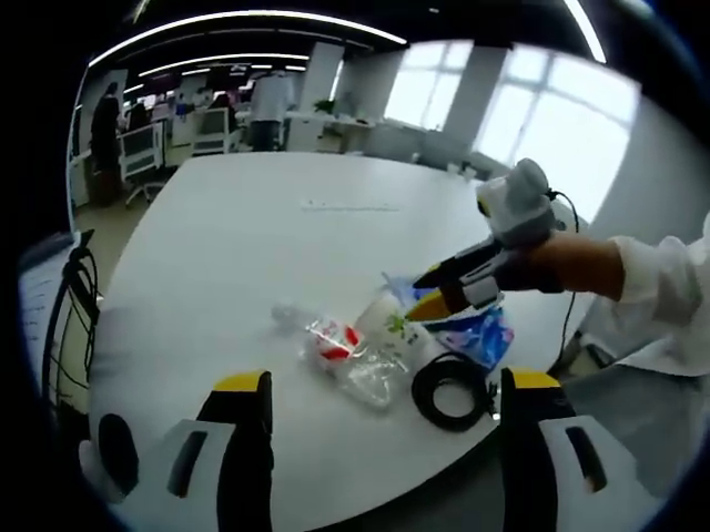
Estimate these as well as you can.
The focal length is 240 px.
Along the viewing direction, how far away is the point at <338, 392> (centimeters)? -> 24
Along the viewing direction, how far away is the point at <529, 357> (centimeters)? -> 35
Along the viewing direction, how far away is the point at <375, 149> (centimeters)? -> 211
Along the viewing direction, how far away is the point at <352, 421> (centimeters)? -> 22
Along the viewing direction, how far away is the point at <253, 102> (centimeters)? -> 180
